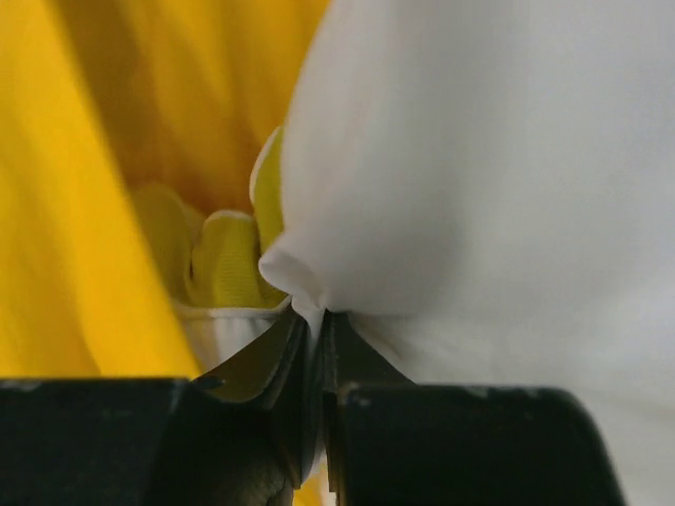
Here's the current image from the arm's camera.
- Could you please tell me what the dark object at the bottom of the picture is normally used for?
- Gripping and holding things
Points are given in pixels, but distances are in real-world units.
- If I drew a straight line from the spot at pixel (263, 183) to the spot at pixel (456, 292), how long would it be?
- About 3.2 in.
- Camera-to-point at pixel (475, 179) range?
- About 6.0 in.
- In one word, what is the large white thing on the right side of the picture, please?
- Fabric
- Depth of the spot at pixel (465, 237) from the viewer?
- About 6.1 in.
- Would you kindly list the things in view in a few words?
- White fabric, yellow fabric, olive-green fabric with white edging, black gripper jaws
